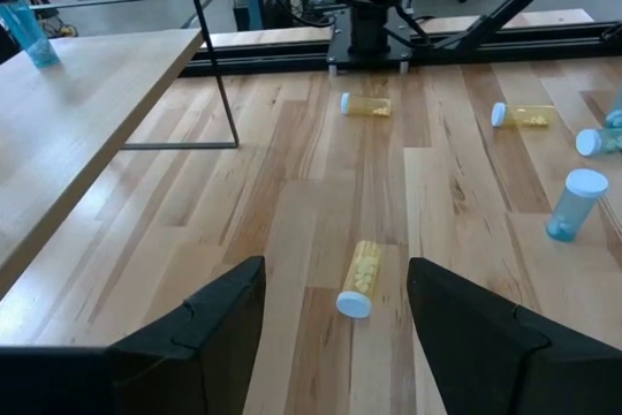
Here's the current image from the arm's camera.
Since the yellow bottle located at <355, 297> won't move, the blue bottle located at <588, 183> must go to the left in the image to meet it.
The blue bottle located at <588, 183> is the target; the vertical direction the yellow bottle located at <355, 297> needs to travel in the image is up.
